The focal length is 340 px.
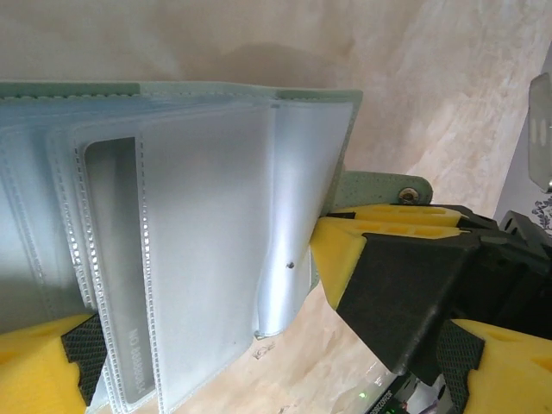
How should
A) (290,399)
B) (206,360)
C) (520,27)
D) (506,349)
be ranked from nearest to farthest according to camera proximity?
(506,349) < (206,360) < (290,399) < (520,27)

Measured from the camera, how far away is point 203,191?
0.101 meters

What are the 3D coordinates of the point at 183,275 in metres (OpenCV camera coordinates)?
(-0.028, 0.021, 0.107)

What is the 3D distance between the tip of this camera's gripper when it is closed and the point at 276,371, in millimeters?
121

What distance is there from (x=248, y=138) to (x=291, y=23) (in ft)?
0.160

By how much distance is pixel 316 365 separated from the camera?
0.766 ft

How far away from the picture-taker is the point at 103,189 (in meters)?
0.085

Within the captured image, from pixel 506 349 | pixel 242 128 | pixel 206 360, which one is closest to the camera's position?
pixel 506 349

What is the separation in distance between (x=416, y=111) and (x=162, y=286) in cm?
18.3

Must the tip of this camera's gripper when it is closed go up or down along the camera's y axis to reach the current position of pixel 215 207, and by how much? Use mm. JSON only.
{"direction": "up", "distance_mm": 35}

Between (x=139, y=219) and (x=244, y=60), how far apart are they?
2.45 inches

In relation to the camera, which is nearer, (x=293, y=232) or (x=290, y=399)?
(x=293, y=232)

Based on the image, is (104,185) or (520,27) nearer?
(104,185)

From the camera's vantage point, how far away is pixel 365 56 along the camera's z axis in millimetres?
156

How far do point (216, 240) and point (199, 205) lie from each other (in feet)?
0.052

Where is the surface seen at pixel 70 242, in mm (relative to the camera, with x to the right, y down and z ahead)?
(-50, 8, 85)

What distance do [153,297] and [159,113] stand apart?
0.177 feet

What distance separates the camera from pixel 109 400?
110 millimetres

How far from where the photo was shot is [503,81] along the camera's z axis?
307mm

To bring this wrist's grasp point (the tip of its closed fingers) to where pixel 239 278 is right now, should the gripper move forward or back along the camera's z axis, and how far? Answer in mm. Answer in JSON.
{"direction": "forward", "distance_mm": 36}

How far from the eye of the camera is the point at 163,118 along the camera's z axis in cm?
8.6

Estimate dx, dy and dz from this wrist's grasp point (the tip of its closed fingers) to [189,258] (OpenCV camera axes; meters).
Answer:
(-0.026, -0.019, 0.013)

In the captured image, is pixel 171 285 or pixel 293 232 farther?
pixel 293 232

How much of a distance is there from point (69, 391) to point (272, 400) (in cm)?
15.6

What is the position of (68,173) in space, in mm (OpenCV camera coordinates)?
(-48, -9, 80)

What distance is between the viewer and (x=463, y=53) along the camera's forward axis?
228 millimetres

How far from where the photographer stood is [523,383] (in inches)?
2.53
